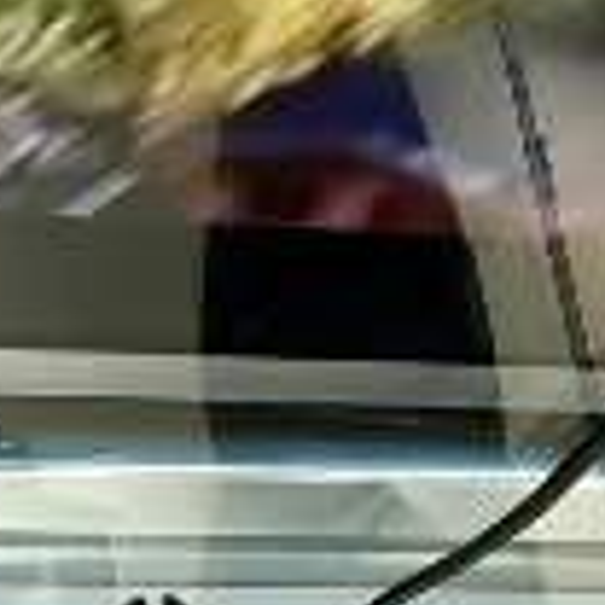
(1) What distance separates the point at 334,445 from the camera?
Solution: about 17.2 in
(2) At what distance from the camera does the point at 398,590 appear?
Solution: about 17.6 in
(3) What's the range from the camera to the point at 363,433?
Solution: about 17.3 in
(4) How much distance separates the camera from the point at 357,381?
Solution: about 16.8 in
